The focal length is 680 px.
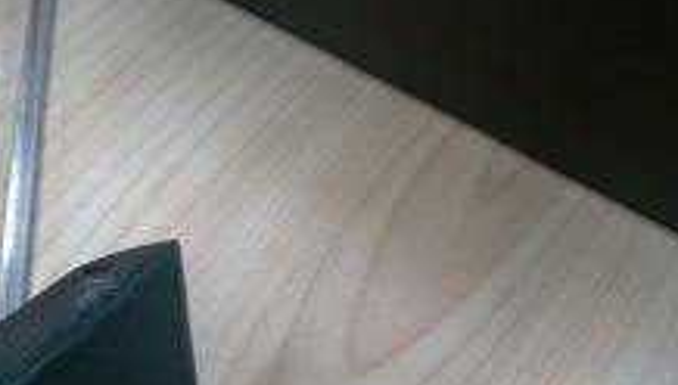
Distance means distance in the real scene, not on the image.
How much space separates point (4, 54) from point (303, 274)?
83 mm

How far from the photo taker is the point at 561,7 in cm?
9.5

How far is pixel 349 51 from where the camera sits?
139 mm

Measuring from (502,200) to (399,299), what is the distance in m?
0.03

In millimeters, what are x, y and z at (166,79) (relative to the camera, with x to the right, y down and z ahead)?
(-34, -22, 146)

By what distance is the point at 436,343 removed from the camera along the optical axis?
107 millimetres

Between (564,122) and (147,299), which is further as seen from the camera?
(564,122)

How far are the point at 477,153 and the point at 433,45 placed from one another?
0.02m

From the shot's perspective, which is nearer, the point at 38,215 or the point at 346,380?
the point at 346,380

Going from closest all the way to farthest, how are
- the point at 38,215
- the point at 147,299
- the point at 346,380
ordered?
the point at 147,299 < the point at 346,380 < the point at 38,215

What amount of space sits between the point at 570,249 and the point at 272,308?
5.2 cm

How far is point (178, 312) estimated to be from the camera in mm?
84

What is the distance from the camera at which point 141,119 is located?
0.14 m

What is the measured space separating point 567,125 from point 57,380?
0.08 metres

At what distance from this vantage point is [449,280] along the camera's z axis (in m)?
0.11

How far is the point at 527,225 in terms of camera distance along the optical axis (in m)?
0.12

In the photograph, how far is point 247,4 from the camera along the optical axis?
0.15 m

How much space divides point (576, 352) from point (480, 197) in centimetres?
3.3

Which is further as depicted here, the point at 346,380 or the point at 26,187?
the point at 26,187

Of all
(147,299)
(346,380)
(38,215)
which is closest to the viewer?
(147,299)

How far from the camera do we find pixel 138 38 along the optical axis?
0.15 metres

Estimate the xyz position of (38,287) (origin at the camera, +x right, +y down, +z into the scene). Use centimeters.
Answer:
(-4.9, 1.6, 12.1)

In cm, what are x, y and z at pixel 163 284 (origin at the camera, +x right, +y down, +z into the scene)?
(-2.0, 1.1, 8.1)
